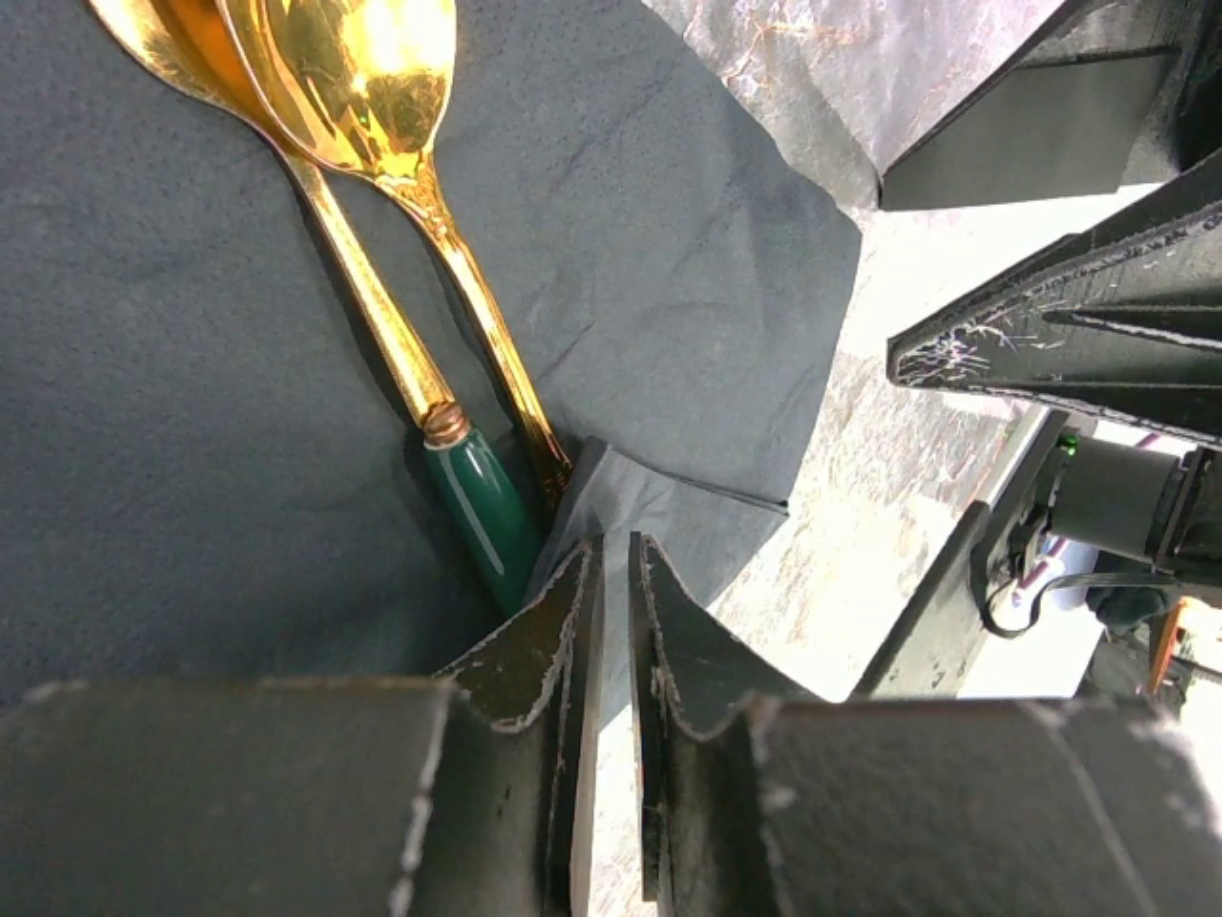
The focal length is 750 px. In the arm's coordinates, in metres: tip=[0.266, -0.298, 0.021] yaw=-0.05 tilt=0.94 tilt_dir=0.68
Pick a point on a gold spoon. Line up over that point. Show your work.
Gold spoon: pixel (354, 75)
Where the gripper would land: (565, 535)
Offset right in the image ~ -0.044 m
Offset up in the image ~ 0.082 m
Image right, in the arm's axes = (cos(yaw), sin(yaw)) = (cos(-0.05), sin(-0.05)) = (0.999, -0.050)
Image up, in the arm's axes = (-sin(yaw), cos(yaw)) = (0.050, 0.999)
Move = offset right * image right + offset up * image up = -0.044 * (0.999, -0.050) + 0.082 * (0.050, 0.999) = (-0.040, 0.084) m
Target = tip + move = (0.266, -0.298) + (-0.040, 0.084) = (0.226, -0.214) m
Distance to move = sqrt((-0.040)**2 + 0.084**2) = 0.093 m
Lined up already (within 0.02 m)? 0.093 >= 0.02, so no
